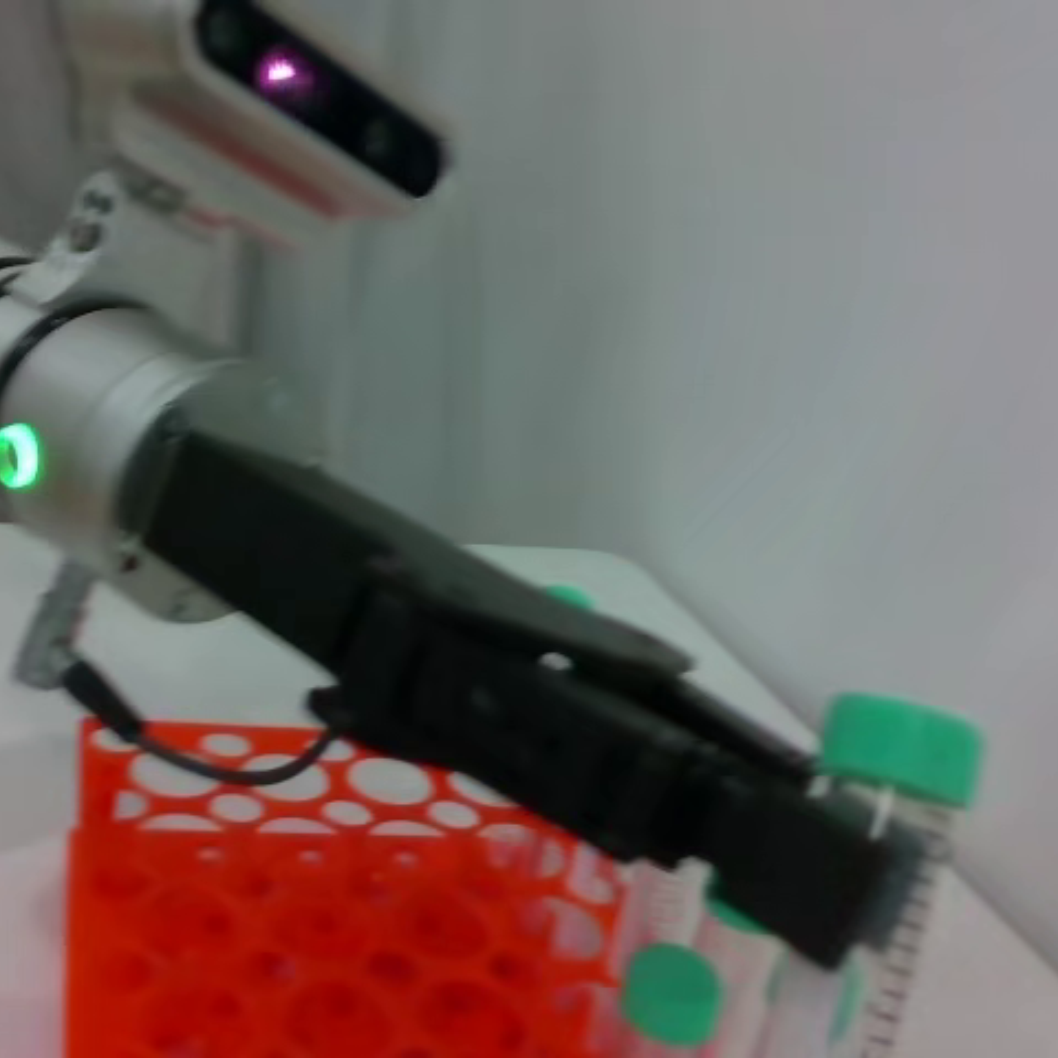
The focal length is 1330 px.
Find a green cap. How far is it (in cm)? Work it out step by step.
Location: (673, 992)
Endpoints: (624, 985), (719, 1004)
Size in the image = √((719 - 624)² + (1004 - 985)²) = 97 px
Physical size ≈ 2.0 cm
Distance = focal length × physical size / size in the image = 1330 × 2.0 / 97 = 27.4 cm
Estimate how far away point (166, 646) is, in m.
0.556
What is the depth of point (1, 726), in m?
0.484
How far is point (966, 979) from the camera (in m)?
0.470
